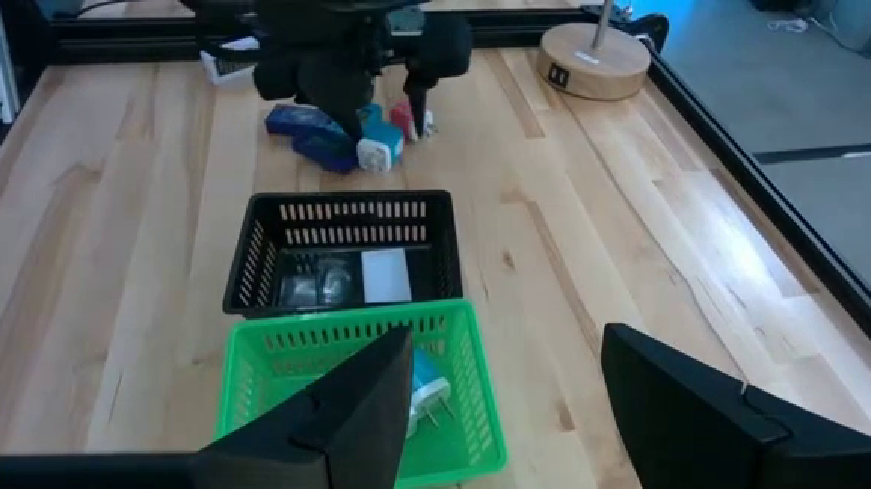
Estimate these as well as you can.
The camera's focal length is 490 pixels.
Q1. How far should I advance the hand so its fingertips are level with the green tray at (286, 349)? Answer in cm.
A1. 18.6

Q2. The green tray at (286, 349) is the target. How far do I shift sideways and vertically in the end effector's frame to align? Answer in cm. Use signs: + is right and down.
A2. -13.3, 10.7

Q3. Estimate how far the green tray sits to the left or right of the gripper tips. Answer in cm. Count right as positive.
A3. -13.3

